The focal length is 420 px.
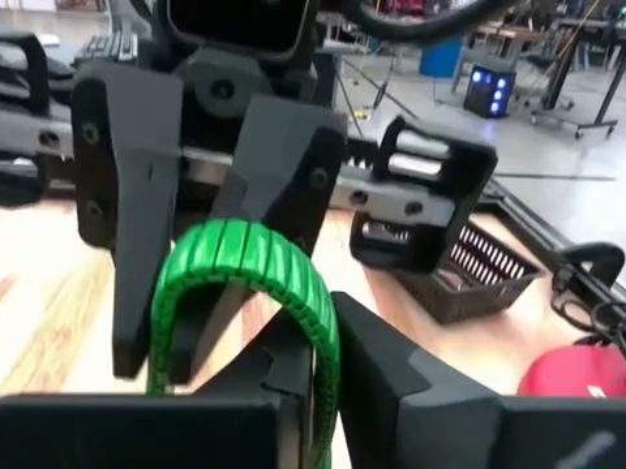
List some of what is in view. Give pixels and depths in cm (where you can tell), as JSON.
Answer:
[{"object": "cylinder", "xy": [241, 293]}, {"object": "ribbed wall", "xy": [322, 370], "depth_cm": 8.1}]

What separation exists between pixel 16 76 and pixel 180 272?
0.103 metres

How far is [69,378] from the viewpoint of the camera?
0.306m

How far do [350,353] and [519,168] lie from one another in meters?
3.850

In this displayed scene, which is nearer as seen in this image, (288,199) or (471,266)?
(288,199)

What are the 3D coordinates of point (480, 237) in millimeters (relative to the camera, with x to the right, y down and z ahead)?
(181, 4, 474)

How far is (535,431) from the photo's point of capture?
0.037 m

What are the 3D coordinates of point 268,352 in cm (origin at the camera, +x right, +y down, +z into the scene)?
(-0.8, 2.0, 7.1)

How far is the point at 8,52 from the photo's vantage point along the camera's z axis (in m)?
0.124

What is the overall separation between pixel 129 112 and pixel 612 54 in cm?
650.5

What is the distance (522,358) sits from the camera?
1.254ft

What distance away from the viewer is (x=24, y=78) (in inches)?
4.93

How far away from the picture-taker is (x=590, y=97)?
5.224 meters

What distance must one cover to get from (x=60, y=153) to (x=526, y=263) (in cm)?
40.8

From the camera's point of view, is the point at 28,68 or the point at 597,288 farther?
the point at 597,288

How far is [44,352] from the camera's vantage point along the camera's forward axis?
12.74 inches

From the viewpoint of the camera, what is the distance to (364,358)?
0.074 meters

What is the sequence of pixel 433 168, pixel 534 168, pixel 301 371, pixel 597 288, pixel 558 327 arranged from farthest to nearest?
pixel 534 168, pixel 597 288, pixel 558 327, pixel 433 168, pixel 301 371
